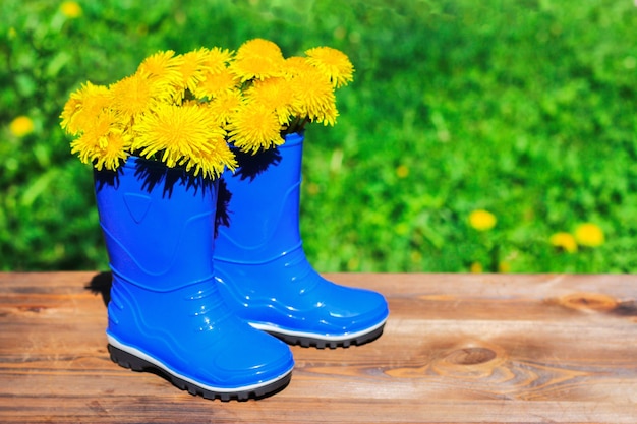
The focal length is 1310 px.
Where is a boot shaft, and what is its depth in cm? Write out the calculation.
Pixel: (157, 224)
Edge pixels: (121, 167), (193, 282)
Size in the image = √((193 − 121)² + (282 − 167)²) = 136 px
Actual size ≈ 9.6 cm
Distance from the camera = focal length × actual size / size in the image = 1310 × 9.6 / 136 = 92.5 cm
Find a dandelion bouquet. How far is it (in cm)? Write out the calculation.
Pixel: (205, 106)
Edge pixels: (66, 130), (351, 77)
Size in the image = √((351 − 66)² + (130 − 77)²) = 290 px
Actual size ≈ 20.5 cm
Distance from the camera = focal length × actual size / size in the image = 1310 × 20.5 / 290 = 92.6 cm
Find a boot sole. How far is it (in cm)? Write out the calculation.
Pixel: (195, 388)
Edge pixels: (112, 360), (283, 388)
Size in the image = √((283 − 112)² + (388 − 360)²) = 173 px
Actual size ≈ 12.4 cm
Distance from the camera = focal length × actual size / size in the image = 1310 × 12.4 / 173 = 93.9 cm
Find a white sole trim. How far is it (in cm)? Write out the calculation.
Pixel: (185, 378)
Edge pixels: (108, 342), (285, 376)
Size in the image = √((285 − 108)² + (376 − 342)²) = 180 px
Actual size ≈ 13.5 cm
Distance from the camera = focal length × actual size / size in the image = 1310 × 13.5 / 180 = 98.2 cm
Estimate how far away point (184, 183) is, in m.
0.899
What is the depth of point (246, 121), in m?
0.914
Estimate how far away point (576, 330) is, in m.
1.028
